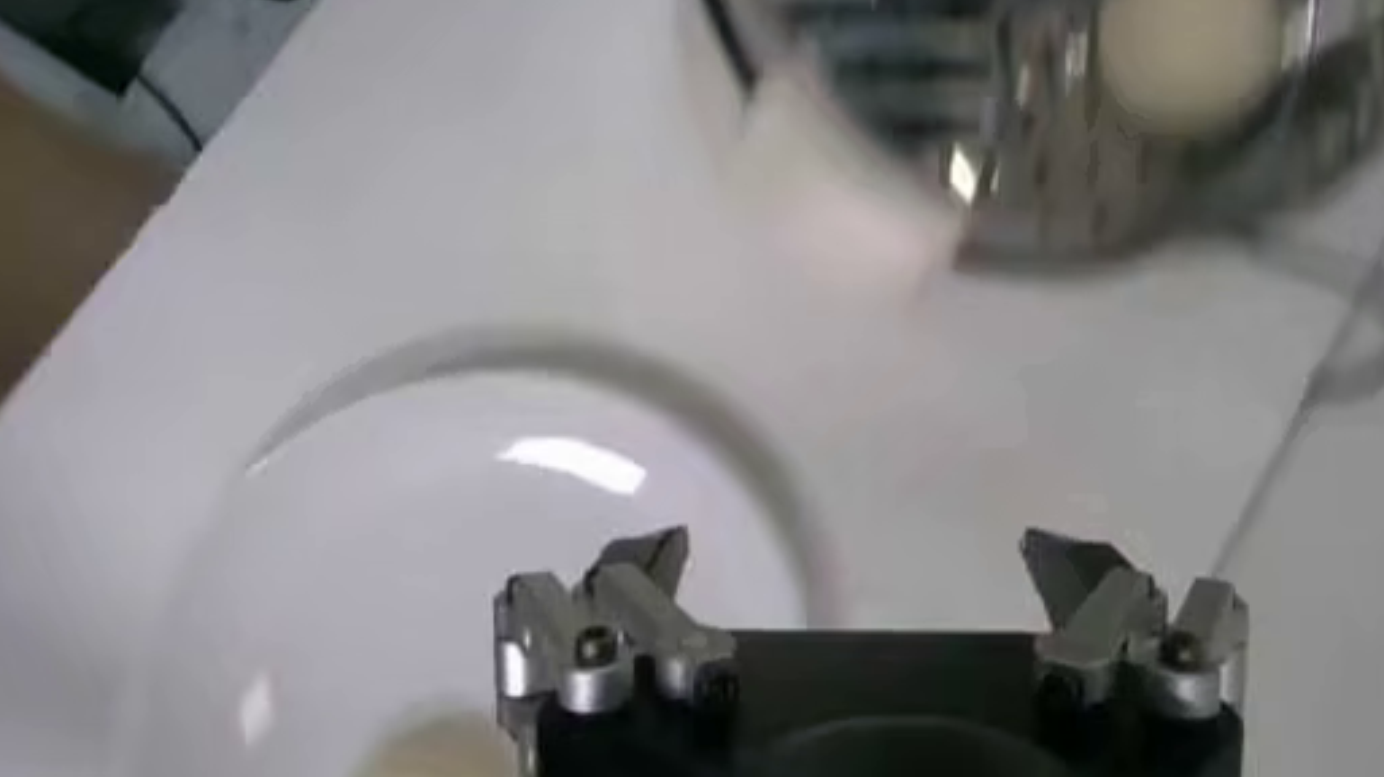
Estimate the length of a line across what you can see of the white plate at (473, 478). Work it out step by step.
Actual span ≈ 16.3 cm
Opposite edges: (348, 409), (477, 712)
Apparent span = √((477 − 348)² + (712 − 409)²) = 329 px
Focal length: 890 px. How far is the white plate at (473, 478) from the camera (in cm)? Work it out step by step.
Depth = focal length × actual span ÷ apparent span = 890 × 16.3 ÷ 329 = 44.1 cm
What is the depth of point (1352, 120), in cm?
31.6
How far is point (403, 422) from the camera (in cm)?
43.0
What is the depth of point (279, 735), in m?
0.416
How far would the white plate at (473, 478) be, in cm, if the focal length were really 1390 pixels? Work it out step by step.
Depth = focal length × actual span ÷ apparent span = 1390 × 16.3 ÷ 329 = 68.9 cm
